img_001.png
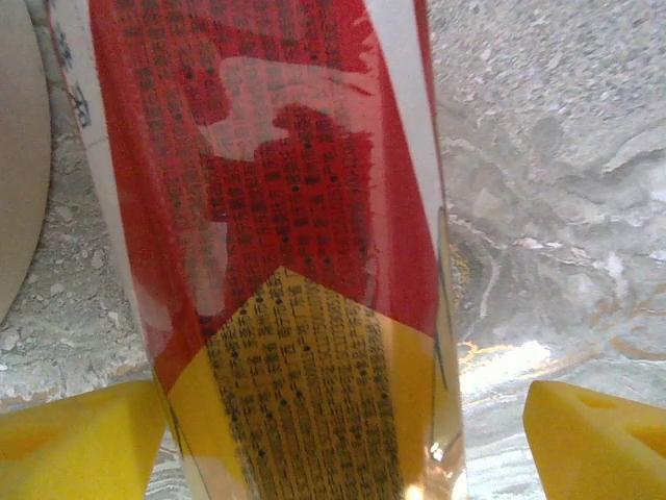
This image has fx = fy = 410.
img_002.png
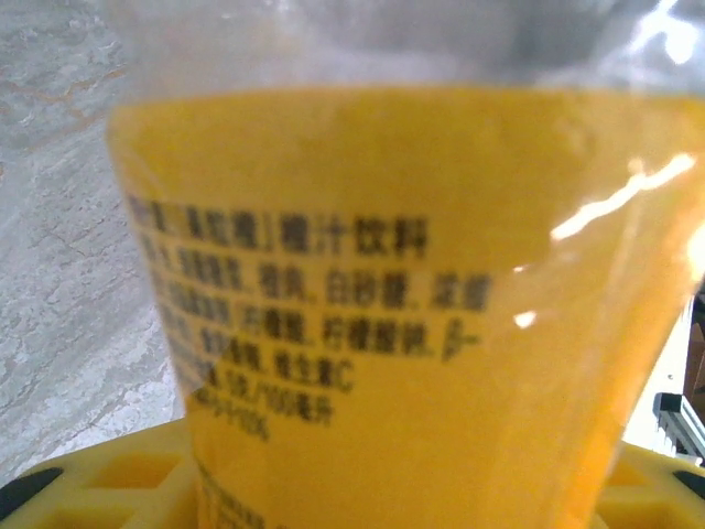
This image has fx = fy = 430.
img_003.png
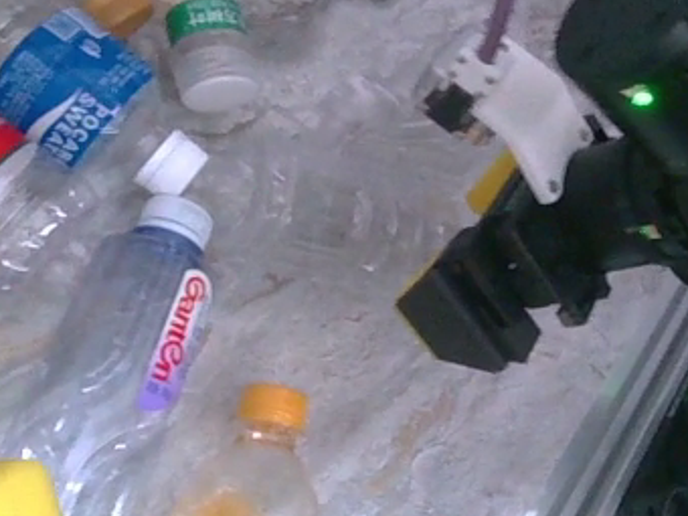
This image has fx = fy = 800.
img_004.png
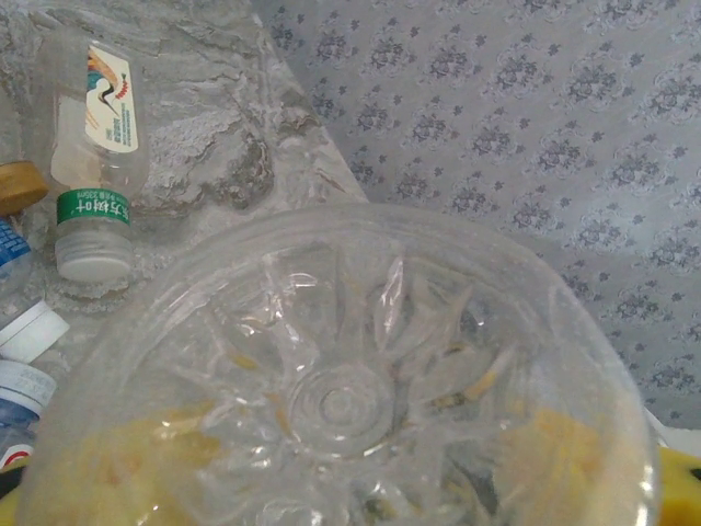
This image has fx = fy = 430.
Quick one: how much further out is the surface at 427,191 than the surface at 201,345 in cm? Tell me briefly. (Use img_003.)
The surface at 427,191 is farther by 9.4cm.
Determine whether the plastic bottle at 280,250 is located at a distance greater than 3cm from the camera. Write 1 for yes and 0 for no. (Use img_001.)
1
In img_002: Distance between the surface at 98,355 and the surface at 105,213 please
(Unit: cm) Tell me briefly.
It comes to 7.1cm.
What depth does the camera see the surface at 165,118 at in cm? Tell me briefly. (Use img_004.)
Depth: 38.1cm.
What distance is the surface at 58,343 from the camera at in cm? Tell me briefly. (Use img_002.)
Approximately 20.1cm.
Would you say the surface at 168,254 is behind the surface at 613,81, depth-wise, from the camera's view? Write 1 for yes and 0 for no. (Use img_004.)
0
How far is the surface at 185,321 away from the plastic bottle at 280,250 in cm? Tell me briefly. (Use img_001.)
Best guess: 2.0cm.
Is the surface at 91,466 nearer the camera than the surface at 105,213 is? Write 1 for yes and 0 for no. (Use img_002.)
1
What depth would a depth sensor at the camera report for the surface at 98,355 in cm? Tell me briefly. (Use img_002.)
21.1cm.
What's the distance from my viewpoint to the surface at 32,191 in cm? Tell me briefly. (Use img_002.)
It's 20.1cm away.
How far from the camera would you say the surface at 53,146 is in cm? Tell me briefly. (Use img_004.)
Roughly 28.3cm from the viewpoint.
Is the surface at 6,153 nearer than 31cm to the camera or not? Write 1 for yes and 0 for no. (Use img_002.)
1
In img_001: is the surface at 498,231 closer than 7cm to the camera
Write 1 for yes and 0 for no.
0
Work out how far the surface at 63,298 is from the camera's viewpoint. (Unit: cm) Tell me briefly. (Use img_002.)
20.4cm from the camera.
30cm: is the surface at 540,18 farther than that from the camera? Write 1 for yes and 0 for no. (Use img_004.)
1
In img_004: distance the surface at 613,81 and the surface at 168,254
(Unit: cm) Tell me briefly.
Somewhere around 50.8cm.
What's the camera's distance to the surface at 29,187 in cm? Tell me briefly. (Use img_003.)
The camera is 33.4cm from the surface at 29,187.
